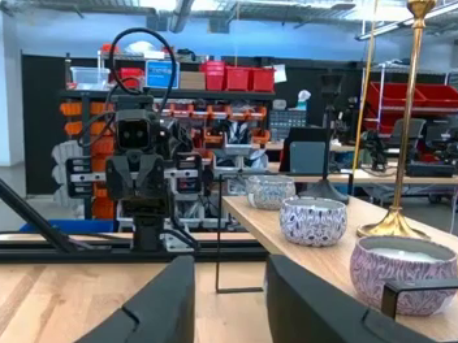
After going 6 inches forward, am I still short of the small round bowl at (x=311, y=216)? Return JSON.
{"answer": true}
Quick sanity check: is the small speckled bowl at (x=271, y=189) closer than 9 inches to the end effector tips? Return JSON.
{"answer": false}
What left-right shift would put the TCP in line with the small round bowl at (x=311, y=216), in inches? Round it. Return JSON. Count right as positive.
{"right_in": 4}
